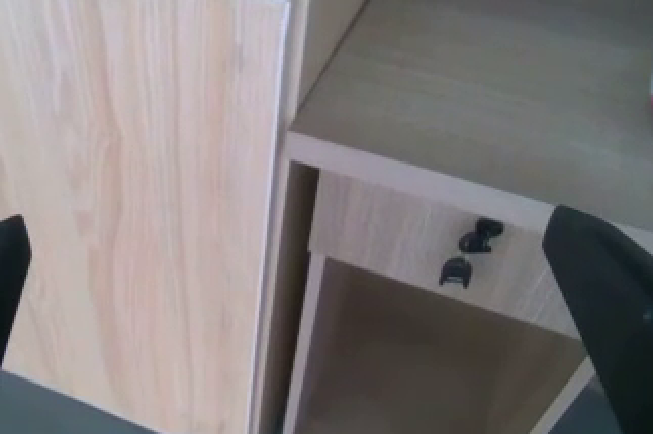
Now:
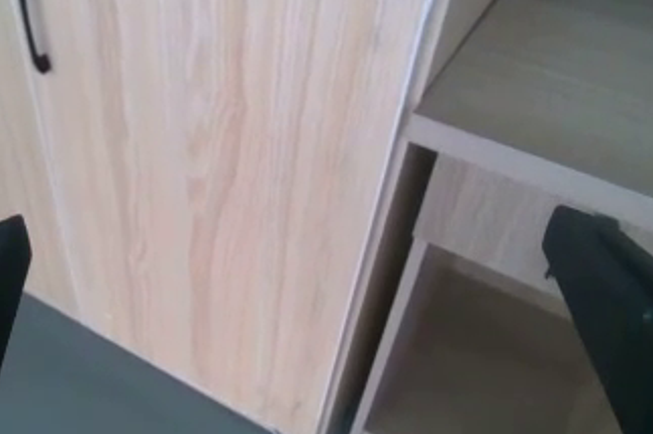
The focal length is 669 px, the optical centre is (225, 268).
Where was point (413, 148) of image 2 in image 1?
[295, 166]
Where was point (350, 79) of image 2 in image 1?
[221, 102]
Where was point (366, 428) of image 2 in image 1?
out of view
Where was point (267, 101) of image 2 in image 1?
[142, 130]
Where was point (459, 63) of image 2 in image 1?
[333, 73]
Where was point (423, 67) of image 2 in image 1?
[292, 84]
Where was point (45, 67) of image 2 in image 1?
out of view
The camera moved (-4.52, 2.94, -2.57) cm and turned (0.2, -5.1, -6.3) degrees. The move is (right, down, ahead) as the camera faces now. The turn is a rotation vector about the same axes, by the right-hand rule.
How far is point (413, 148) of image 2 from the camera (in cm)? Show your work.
Match in image 1: (295, 166)
Lens distortion: small
Corrected for the turn = (295, 166) rotated by (-0.2, 5.1, 6.3) degrees = (367, 179)
Parallax in x = 367 - 413 = -46 px
Pixels from centre = 367 - 225 = 142 px
Depth = (focal length · move right - pixels from centre · move ahead) / parallax = (669 · (-4.52) - 142 · (-2.57)) / (-46) = (-3023.88 - (-364.94)) / (-46) = -2658.94 / (-46) = 57.8 cm
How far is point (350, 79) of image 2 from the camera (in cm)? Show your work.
Match in image 1: (221, 102)
Lens distortion: small
Corrected for the turn = (221, 102) rotated by (-0.2, 5.1, 6.3) degrees = (299, 108)
Parallax in x = 299 - 350 = -51 px
Pixels from centre = 299 - 225 = 74 px
Depth = (focal length · move right - pixels from centre · move ahead) / parallax = (669 · (-4.52) - 74 · (-2.57)) / (-51) = (-3023.88 - (-190.18)) / (-51) = -2833.7 / (-51) = 55.6 cm
